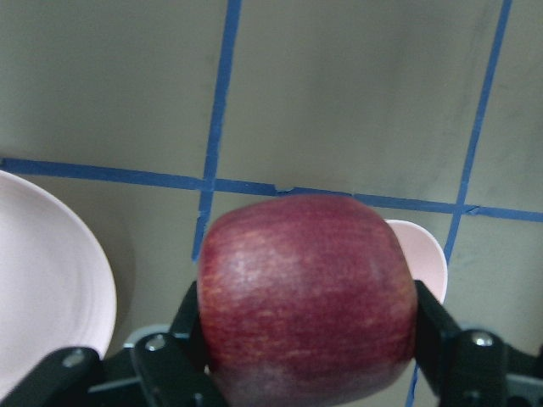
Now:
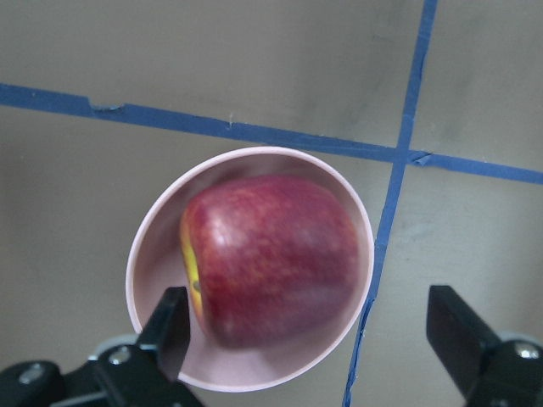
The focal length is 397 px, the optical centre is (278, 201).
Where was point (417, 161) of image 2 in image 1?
[470, 212]
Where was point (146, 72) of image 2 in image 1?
[307, 167]
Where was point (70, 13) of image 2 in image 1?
[269, 137]
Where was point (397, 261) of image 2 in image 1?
[453, 280]
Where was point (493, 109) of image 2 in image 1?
[523, 174]
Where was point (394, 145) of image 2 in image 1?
[454, 202]
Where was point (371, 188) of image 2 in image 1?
[438, 231]
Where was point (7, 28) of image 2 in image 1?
[235, 148]
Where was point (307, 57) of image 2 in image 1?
[401, 150]
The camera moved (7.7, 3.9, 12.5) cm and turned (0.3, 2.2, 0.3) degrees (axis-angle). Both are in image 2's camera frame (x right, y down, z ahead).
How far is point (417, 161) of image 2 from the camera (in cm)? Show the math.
Match in image 1: (470, 212)
Lens distortion: small
With the camera's turn undone = (470, 212) rotated by (-0.3, -2.2, -0.3) degrees = (452, 213)
Parallax in y = 213 - 161 = 52 px
Pixels from centre = 213 - 201 = 12 px
Depth = (focal length * move down - pixels from centre * move ahead) / parallax = (397 * 3.9 - 12 * 12.5) / 52 = (1548.3 - 150) / 52 = 1398.3 / 52 = 26.9 cm
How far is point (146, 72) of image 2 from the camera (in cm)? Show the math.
Match in image 1: (307, 167)
Lens distortion: small
With the camera's turn undone = (307, 167) rotated by (-0.3, -2.2, -0.3) degrees = (292, 169)
Parallax in x = 292 - 146 = 146 px
Pixels from centre = 292 - 278 = 14 px
Depth = (focal length * move right - pixels from centre * move ahead) / parallax = (397 * 7.7 - 14 * 12.5) / 146 = (3056.9 - 175) / 146 = 2881.9 / 146 = 19.7 cm
